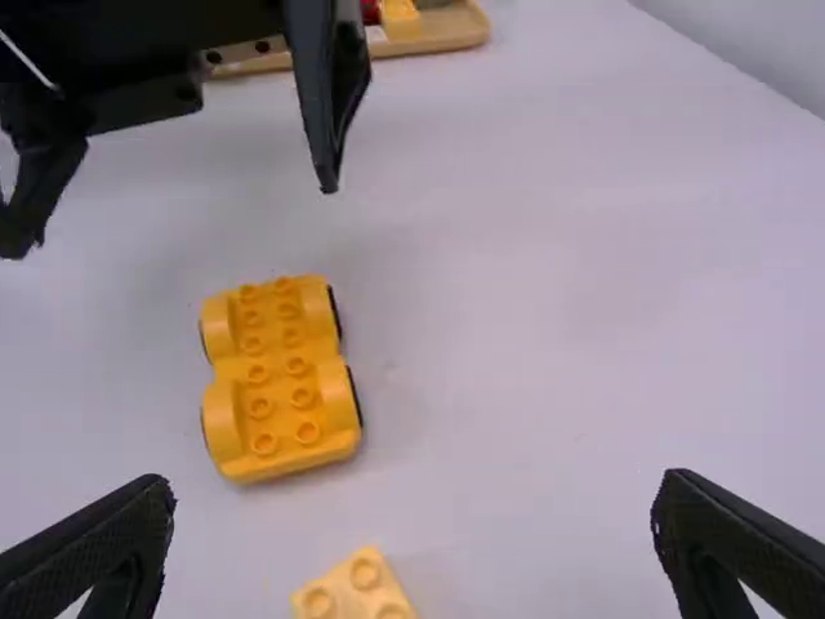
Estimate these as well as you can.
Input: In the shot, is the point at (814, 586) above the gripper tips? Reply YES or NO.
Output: NO
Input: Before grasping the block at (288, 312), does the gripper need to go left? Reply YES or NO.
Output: YES
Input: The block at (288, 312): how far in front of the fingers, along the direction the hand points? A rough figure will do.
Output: about 13 cm
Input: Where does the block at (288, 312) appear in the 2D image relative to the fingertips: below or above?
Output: above
